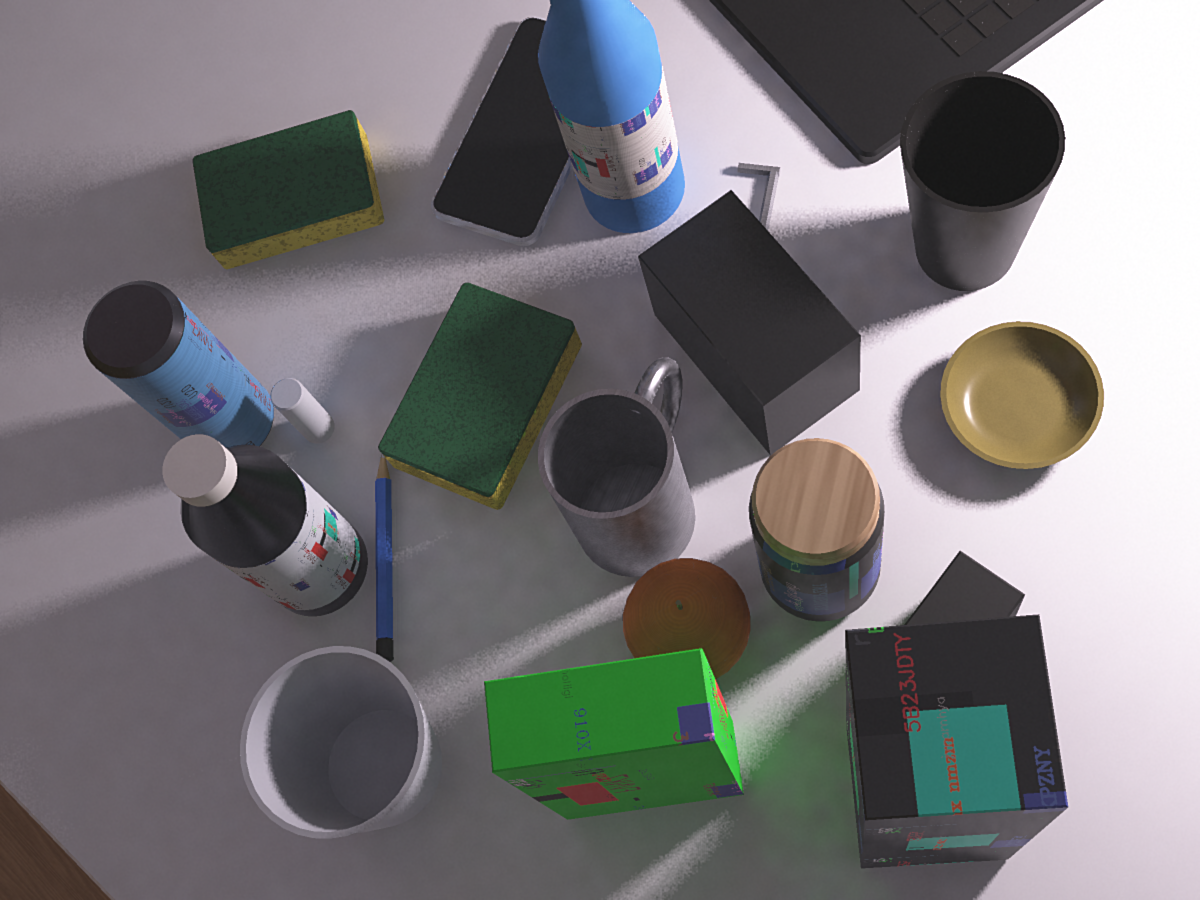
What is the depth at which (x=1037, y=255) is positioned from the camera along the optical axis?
2.726 ft

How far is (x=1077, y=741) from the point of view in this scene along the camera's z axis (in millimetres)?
742

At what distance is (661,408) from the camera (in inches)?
31.46

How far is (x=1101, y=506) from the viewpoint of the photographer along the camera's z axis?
0.78 m

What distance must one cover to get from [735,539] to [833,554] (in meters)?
0.13

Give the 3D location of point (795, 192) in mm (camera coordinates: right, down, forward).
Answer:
(112, -147, 867)

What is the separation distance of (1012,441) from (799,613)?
146 mm

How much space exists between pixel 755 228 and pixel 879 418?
12.4cm

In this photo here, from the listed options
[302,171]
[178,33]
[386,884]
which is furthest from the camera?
[178,33]

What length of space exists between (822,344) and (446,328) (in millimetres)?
214

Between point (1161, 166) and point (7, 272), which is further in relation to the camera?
point (7, 272)

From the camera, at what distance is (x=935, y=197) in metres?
0.73

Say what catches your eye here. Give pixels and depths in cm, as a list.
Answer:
- cup (339, 745): 79.4 cm
- cylinder (302, 410): 81.7 cm

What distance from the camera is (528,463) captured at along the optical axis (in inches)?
32.91

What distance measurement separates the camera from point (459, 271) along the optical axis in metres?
0.88

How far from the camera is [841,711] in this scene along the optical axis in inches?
30.10

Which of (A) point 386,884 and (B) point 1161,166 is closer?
(A) point 386,884

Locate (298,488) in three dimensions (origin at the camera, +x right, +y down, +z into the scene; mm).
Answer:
(-145, 19, 730)
